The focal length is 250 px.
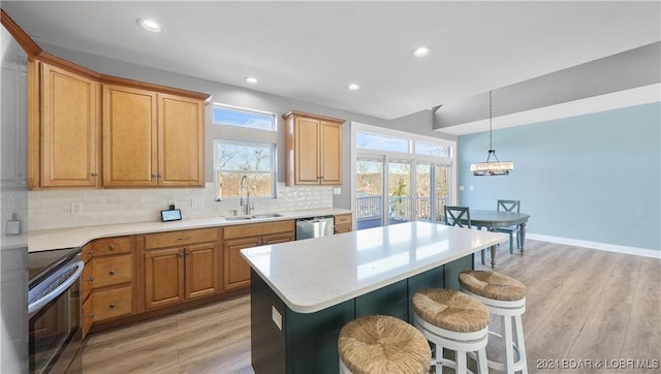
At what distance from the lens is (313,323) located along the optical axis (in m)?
1.30

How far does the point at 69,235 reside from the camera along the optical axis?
2104 mm

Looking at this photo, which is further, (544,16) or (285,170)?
(285,170)

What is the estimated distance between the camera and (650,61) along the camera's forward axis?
335 centimetres

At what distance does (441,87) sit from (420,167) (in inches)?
118

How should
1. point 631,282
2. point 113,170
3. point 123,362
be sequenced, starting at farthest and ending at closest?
point 631,282 > point 113,170 > point 123,362

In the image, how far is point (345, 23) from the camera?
203 cm

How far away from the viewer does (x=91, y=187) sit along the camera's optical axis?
2.31 m

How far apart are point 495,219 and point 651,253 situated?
10.1 feet

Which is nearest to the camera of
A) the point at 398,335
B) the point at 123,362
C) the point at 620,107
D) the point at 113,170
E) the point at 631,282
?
the point at 398,335

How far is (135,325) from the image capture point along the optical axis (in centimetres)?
235

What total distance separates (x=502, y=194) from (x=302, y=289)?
685cm

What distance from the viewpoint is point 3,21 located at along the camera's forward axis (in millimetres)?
1397

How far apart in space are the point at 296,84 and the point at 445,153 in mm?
5121

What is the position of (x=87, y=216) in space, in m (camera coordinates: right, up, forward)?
(-2.47, -0.30, 2.51)

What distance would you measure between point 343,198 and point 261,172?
157 centimetres

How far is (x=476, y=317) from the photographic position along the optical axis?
1255 millimetres

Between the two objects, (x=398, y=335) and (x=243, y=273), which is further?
(x=243, y=273)

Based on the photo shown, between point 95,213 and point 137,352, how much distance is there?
1.49 m

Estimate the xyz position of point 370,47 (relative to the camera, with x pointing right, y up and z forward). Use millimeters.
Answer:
(384, 1352, 2381)

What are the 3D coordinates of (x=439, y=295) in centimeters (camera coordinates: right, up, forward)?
(66, -66, 150)

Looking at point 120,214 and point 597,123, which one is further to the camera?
point 597,123

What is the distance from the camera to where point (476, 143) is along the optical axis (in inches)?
265
